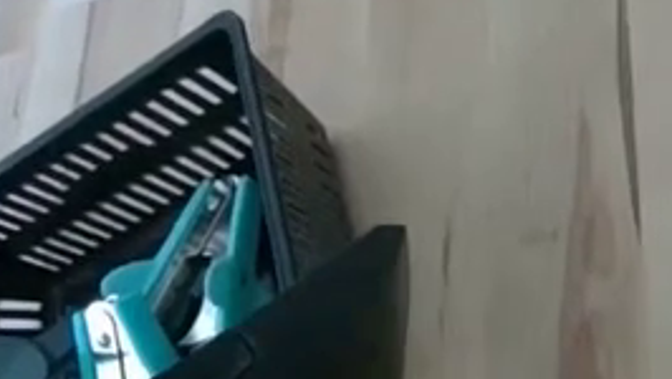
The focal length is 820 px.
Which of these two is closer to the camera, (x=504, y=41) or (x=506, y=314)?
(x=506, y=314)

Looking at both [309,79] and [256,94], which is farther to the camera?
[309,79]

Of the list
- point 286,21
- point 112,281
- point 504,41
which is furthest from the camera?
point 286,21

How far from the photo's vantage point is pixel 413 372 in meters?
0.227

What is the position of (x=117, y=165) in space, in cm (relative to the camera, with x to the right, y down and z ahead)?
(-6.7, -0.8, 27.3)

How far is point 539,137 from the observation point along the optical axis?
8.65 inches

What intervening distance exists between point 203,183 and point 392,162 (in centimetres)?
6.5

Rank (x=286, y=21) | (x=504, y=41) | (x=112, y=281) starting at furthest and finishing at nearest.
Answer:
(x=286, y=21) → (x=112, y=281) → (x=504, y=41)

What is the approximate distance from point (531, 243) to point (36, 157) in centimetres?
15.2

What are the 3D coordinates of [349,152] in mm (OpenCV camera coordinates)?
(5, -12, 259)

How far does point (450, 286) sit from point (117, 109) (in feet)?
0.361

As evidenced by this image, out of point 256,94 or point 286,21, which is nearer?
point 256,94

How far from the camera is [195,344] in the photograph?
0.814ft

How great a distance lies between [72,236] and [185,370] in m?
0.242

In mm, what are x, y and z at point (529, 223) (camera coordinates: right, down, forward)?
(52, 9, 216)

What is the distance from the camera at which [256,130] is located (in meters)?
0.209

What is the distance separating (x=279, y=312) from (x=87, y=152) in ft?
0.649

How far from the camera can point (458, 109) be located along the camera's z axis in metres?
0.238

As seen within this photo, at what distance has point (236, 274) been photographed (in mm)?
251

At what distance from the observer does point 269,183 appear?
0.661ft

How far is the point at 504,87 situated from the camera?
0.758 ft

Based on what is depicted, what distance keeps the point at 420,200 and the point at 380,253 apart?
14.2 centimetres

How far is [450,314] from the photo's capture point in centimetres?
22.4
